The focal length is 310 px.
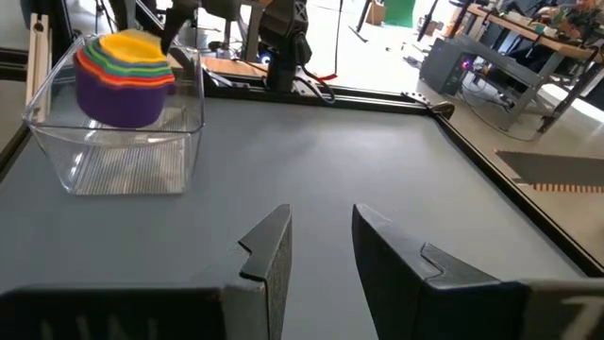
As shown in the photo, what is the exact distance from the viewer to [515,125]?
3264 millimetres

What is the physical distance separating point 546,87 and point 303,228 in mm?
4295

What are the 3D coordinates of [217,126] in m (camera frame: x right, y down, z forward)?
(-0.134, -0.072, 0.501)

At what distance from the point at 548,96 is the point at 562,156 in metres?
0.913

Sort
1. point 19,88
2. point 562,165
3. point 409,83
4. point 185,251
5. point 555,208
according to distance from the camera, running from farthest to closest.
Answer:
point 409,83 → point 562,165 → point 555,208 → point 19,88 → point 185,251

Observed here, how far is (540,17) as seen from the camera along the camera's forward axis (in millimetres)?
3046

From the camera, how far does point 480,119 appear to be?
316.9 cm

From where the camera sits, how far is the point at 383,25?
4.654 meters

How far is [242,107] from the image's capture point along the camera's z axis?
56.6 centimetres

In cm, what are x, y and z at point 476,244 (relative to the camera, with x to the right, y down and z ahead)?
(24.2, 10.2, 42.1)

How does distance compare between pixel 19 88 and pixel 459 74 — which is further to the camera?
pixel 459 74

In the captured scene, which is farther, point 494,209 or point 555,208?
point 555,208

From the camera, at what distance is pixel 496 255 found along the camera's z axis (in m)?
0.412

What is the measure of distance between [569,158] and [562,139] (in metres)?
0.461

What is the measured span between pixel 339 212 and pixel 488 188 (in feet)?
1.017

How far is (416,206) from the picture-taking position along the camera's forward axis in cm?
45.5

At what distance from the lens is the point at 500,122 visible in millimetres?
3198

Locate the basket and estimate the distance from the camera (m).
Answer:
(179, 142), 0.314 m
